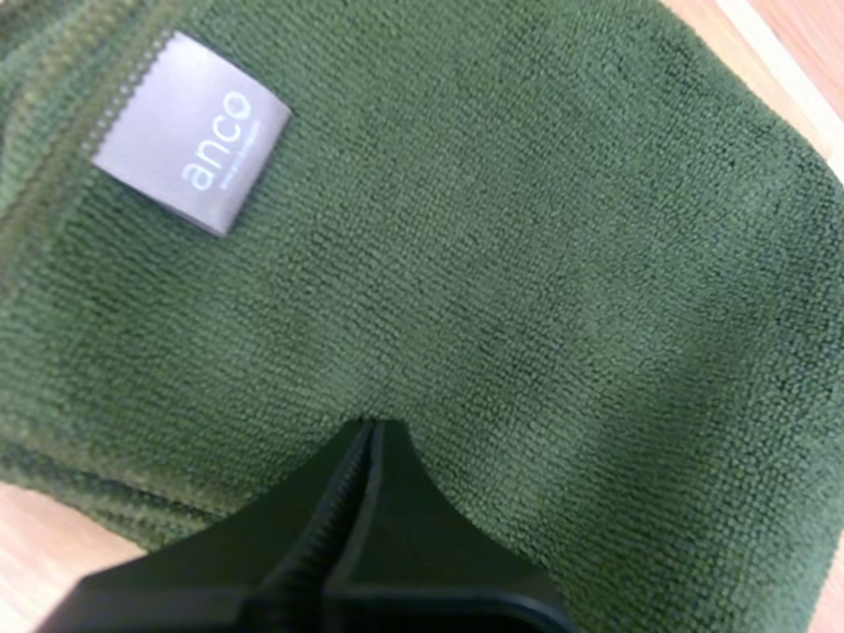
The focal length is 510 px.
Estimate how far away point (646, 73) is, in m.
0.147
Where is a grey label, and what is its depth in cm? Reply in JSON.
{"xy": [193, 132], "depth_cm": 10.0}
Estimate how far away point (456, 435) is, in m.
0.123
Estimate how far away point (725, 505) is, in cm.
12.5
